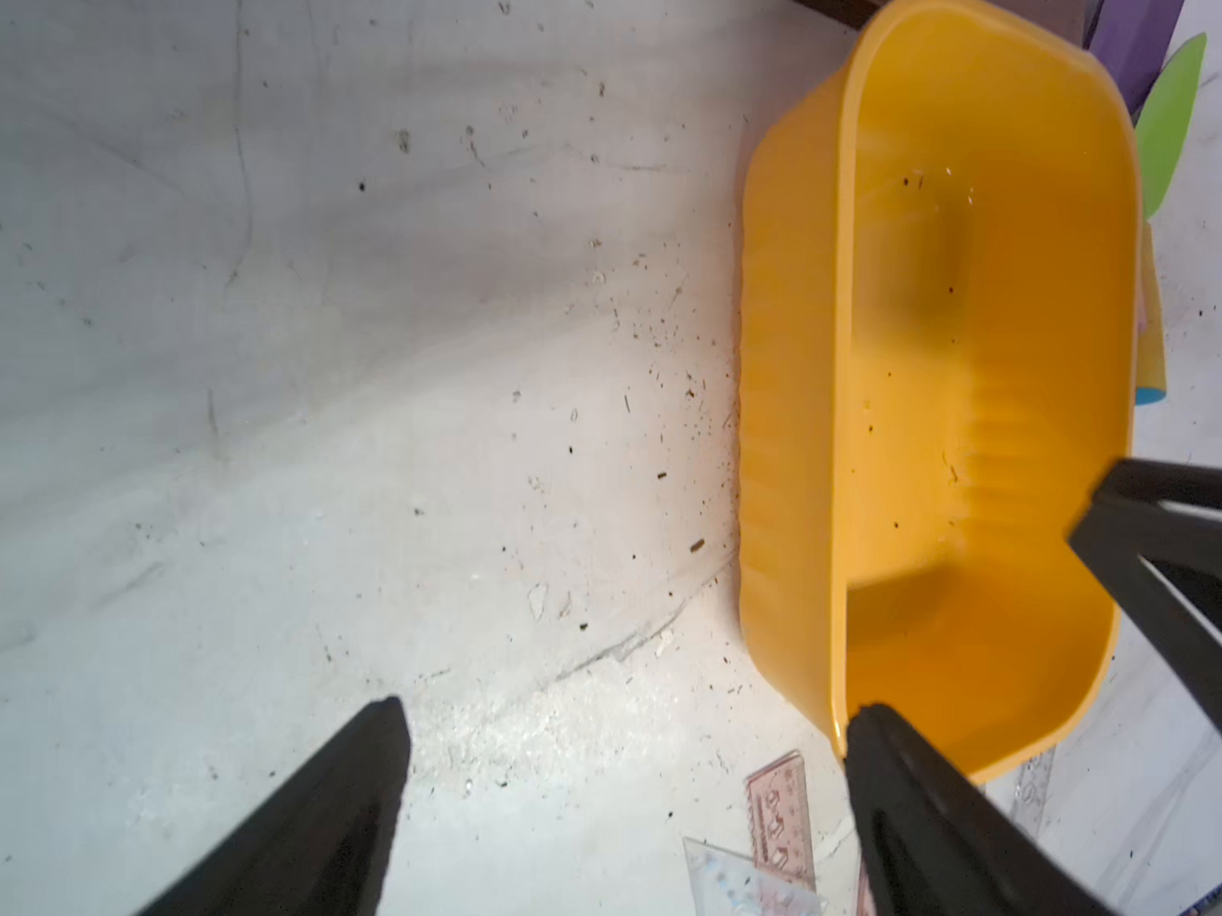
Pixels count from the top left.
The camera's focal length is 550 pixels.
How long is the pinkish ruler at (775, 788) from one end to the other? Roughly is fine.
0.05 metres
From where this photo was taken, how far away is the pinkish ruler at (775, 788)? Roughly is fine.
0.24 metres
